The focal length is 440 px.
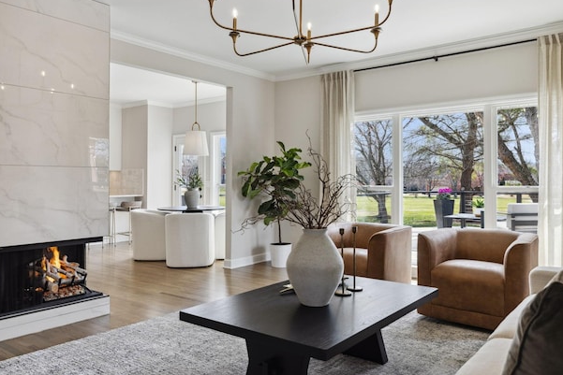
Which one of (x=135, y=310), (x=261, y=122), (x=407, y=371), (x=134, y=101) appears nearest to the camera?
(x=407, y=371)

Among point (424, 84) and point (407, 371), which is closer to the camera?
point (407, 371)

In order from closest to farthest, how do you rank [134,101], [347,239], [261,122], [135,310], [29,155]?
1. [29,155]
2. [135,310]
3. [347,239]
4. [261,122]
5. [134,101]

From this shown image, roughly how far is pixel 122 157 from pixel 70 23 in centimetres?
566

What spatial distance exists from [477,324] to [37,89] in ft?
12.8

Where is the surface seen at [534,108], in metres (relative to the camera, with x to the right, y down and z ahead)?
(2.70, -0.84, 4.76)

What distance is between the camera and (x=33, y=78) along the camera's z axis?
342 cm

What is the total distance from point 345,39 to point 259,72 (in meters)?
1.78

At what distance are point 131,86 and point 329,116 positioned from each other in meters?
3.49

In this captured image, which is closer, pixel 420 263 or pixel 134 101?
pixel 420 263

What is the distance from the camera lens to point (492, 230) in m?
4.06

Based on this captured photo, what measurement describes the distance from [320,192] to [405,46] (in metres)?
2.23

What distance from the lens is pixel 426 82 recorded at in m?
5.36

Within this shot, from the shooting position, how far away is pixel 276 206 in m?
6.00

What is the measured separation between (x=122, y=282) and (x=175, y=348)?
7.55ft

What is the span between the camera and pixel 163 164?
897 centimetres

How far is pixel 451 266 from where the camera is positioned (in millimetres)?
3662

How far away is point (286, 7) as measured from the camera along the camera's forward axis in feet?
13.2

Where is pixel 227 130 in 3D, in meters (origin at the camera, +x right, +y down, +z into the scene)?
(-0.75, -0.79, 6.09)

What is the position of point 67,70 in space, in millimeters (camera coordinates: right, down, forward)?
(-1781, -976, 3655)

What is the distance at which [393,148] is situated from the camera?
18.9 feet

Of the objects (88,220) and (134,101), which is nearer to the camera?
(88,220)

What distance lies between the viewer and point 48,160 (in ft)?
11.5
